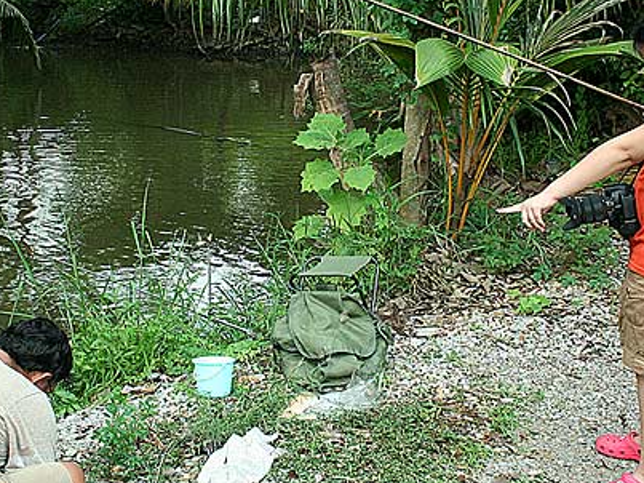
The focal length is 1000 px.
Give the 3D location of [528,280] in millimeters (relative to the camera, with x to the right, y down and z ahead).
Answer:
(1110, 209, 5438)

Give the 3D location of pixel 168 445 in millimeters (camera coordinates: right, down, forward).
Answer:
(-551, 730, 3595)

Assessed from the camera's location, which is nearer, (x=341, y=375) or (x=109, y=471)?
(x=109, y=471)

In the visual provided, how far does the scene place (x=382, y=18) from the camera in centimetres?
540

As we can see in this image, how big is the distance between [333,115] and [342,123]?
0.24 ft

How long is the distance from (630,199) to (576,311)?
2062mm

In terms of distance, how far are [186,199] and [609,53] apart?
16.6 ft

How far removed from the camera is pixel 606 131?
7.86m

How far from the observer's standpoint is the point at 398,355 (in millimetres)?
4441

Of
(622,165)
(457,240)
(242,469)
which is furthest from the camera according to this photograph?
(457,240)

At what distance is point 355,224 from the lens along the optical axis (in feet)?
17.6

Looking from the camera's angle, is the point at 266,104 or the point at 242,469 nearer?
the point at 242,469

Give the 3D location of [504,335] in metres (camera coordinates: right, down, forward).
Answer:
(0.85, 0.43, 4.71)

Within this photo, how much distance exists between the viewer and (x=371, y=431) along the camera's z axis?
3.72 metres

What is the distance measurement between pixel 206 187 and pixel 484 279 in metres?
4.56

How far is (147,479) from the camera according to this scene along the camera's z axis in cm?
339

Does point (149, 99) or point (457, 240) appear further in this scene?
point (149, 99)

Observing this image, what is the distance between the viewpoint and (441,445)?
361 centimetres

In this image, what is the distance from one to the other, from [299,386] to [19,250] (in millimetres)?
3728

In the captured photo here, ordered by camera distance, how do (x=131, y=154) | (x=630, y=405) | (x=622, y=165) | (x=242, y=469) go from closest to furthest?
(x=622, y=165) → (x=242, y=469) → (x=630, y=405) → (x=131, y=154)

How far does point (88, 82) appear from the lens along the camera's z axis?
58.4 ft

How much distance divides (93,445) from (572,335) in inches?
89.8

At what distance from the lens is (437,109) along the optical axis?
5227 mm
